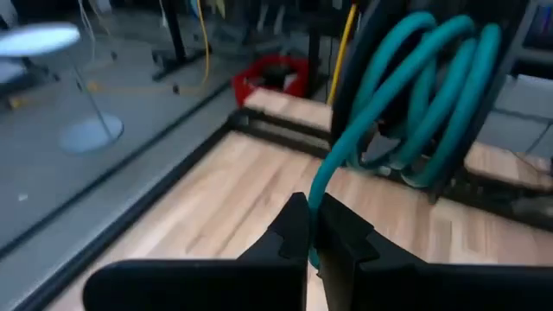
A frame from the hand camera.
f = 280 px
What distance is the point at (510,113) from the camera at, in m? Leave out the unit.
2.09
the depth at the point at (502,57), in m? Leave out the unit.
0.07
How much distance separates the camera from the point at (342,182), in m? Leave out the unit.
0.49
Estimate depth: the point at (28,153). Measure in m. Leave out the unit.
1.80
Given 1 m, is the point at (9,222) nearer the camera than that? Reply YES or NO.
NO
